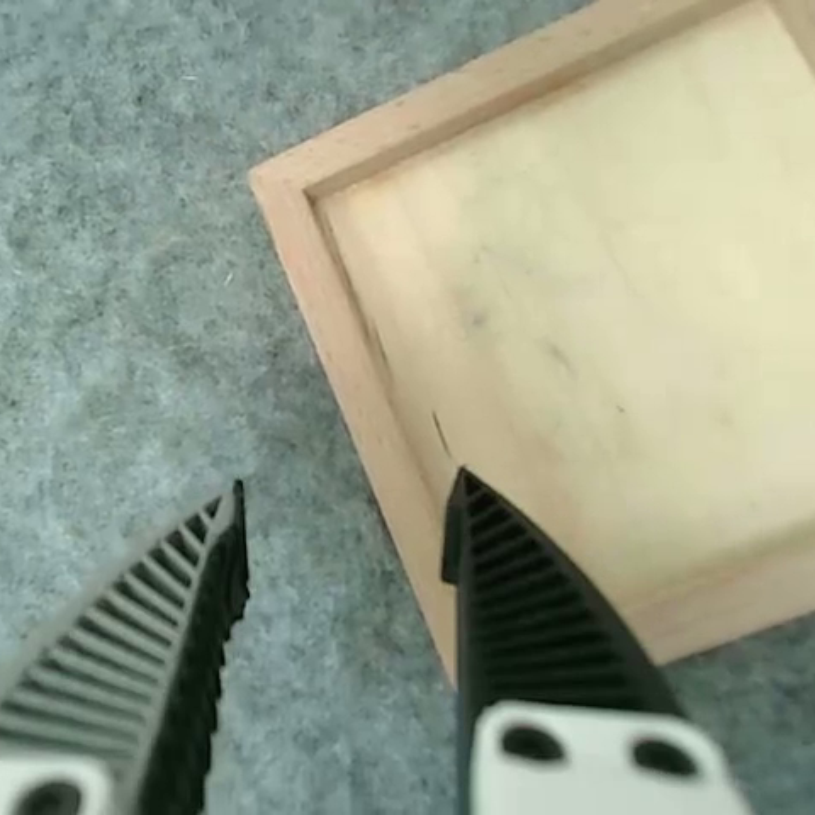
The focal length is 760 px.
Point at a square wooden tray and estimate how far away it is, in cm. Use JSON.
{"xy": [578, 264], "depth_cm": 15.6}
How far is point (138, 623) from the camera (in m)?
0.096
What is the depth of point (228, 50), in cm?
18.2
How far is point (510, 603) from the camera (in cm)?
9.8
